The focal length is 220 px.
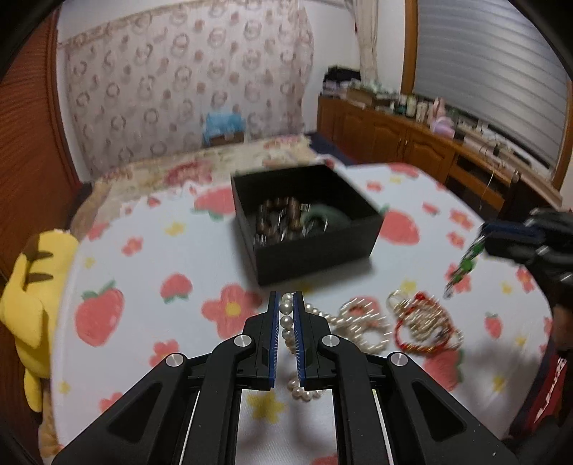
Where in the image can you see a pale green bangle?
(324, 214)

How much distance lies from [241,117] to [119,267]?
1.992 meters

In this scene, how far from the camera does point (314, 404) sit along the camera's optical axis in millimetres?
129

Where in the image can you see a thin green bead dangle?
[465,263]

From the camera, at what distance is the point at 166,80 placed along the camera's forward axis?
1.260 m

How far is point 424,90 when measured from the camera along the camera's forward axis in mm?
1245

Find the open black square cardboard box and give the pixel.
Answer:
[304,229]

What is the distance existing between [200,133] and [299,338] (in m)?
2.112

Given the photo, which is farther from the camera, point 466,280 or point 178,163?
point 178,163

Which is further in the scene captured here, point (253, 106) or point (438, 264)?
point (253, 106)

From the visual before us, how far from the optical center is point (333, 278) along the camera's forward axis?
214 millimetres

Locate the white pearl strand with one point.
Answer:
[286,323]

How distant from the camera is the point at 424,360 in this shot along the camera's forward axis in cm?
14.6

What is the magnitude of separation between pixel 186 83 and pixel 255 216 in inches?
74.85

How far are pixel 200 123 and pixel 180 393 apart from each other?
2.117 metres

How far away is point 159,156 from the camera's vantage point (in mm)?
1679

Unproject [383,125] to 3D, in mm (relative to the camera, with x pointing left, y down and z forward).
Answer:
(-719, -869, 1342)

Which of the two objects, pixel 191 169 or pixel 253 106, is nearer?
pixel 191 169

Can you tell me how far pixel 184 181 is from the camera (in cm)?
95.6

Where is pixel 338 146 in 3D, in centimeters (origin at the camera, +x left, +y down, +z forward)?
(-50.7, -93.4, 193.3)

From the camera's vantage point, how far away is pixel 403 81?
4.343ft
